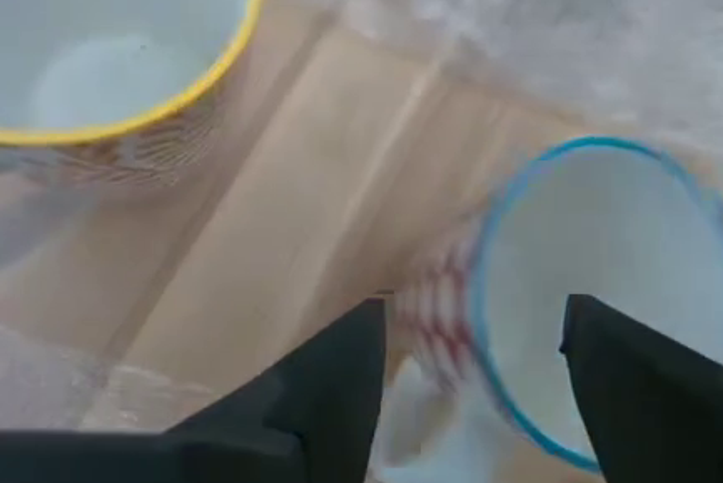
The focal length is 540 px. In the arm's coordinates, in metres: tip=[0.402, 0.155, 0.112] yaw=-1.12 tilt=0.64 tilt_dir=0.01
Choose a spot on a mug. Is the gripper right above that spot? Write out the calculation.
Mug: pixel (70, 25)
Where the gripper would land: (362, 326)
Gap right in the image ≈ -0.111 m
Gap up in the image ≈ 0.101 m
Image right, in the arm's axes = (cos(yaw), sin(yaw)) = (cos(-1.12), sin(-1.12)) = (0.436, -0.900)
Image up, in the arm's axes = (-sin(yaw), cos(yaw)) = (0.900, 0.436)
Move = gap right × image right + gap up × image up = -0.111 × (0.436, -0.900) + 0.101 × (0.900, 0.436) = (0.043, 0.144) m
New position = tip + move = (0.402, 0.155) + (0.043, 0.144) = (0.445, 0.299) m
Length of the move = √(0.043² + 0.144²) = 0.150 m
Lined up (within 0.02 m)? 0.150 ≥ 0.02, so no
